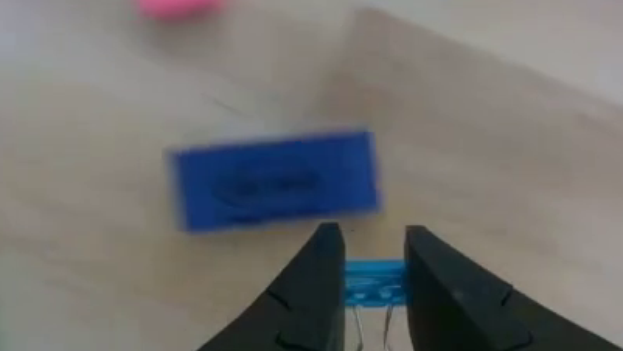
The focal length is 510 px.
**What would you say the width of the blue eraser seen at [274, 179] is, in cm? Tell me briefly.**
The span of the blue eraser seen at [274, 179] from edge to edge is 2.0 cm.

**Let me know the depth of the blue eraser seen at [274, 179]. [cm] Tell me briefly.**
Along the camera's viewing axis, the blue eraser seen at [274, 179] is 12.7 cm out.

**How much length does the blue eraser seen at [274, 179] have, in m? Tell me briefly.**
Lengthwise, the blue eraser seen at [274, 179] comes in at around 0.051 m.

